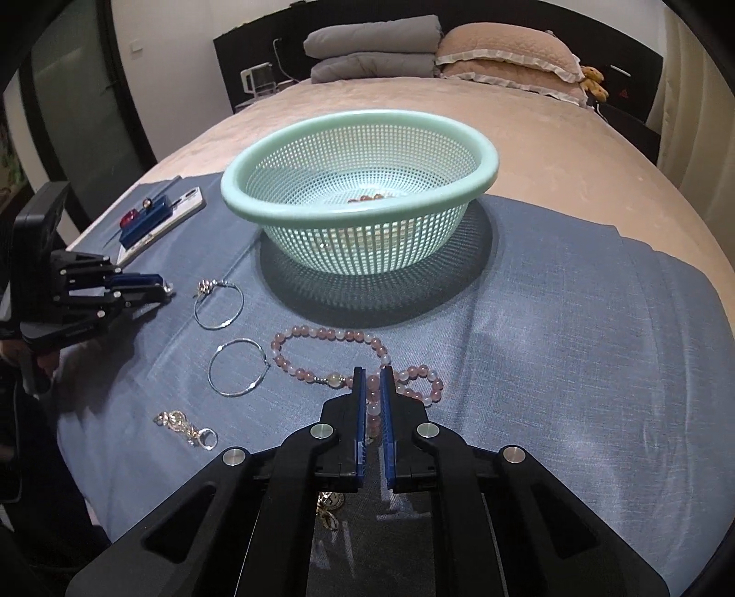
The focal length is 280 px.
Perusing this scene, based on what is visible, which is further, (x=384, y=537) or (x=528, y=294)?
(x=528, y=294)

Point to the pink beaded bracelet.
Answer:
(331, 335)

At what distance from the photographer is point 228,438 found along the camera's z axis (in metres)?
0.137

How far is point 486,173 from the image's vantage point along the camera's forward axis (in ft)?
0.458

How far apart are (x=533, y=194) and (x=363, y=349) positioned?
24.3cm

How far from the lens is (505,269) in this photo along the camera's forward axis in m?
0.190

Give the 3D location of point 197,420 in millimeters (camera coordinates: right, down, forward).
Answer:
(-106, 72, 144)

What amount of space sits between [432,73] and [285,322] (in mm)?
1251

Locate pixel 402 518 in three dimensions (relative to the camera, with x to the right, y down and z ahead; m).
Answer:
(0.017, 0.100, 0.105)

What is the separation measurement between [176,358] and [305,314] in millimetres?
106

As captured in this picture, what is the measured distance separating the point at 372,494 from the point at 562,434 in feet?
0.346

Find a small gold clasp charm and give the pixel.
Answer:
(185,427)

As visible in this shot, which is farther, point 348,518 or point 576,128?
point 576,128

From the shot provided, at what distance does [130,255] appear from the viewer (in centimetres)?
27.7

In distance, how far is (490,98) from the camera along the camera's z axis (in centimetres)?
59.0

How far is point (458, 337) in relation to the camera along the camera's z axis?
0.539 ft

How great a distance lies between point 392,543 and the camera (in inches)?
3.82

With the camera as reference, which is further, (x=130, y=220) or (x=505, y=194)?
(x=130, y=220)

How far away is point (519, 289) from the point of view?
17.8 centimetres
